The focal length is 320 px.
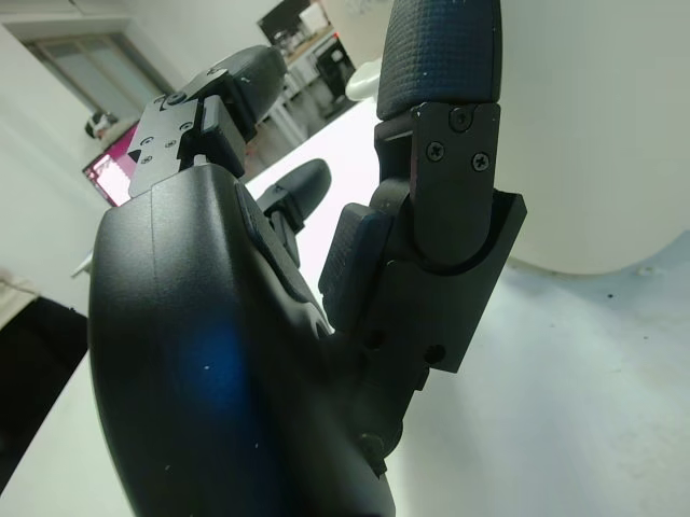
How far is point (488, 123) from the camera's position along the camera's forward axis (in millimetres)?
65

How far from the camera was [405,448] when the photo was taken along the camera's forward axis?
0.151 m

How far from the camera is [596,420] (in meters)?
0.116
